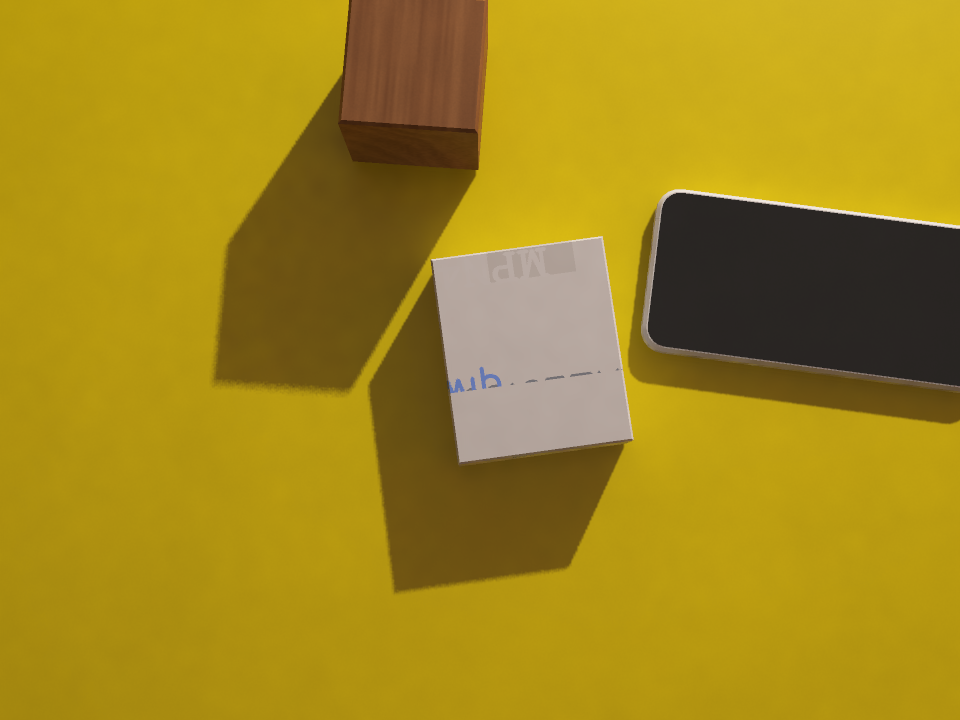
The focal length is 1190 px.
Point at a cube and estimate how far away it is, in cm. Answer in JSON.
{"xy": [414, 82], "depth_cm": 46.8}
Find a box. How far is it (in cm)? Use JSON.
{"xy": [531, 351], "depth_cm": 48.2}
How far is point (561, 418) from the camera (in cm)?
47.9
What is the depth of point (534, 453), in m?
0.478
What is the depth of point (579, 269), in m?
0.486
